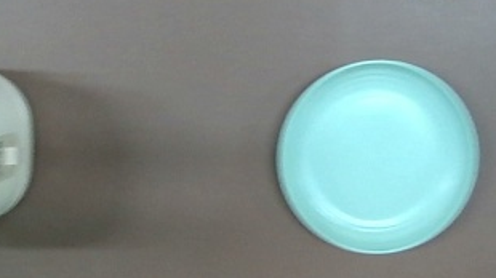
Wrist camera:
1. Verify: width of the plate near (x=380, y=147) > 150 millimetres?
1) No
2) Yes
2
